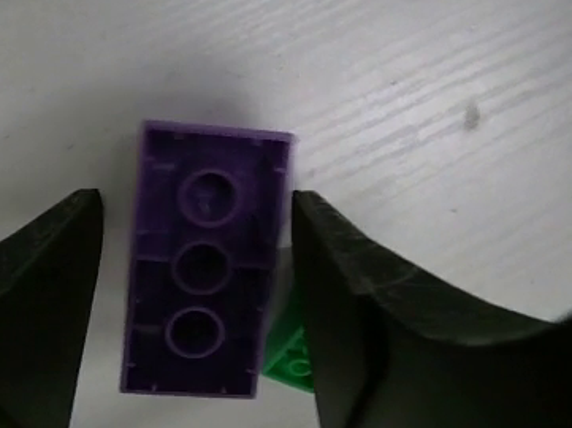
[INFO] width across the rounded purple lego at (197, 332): 1.3 centimetres
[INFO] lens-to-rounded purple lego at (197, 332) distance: 14.0 centimetres
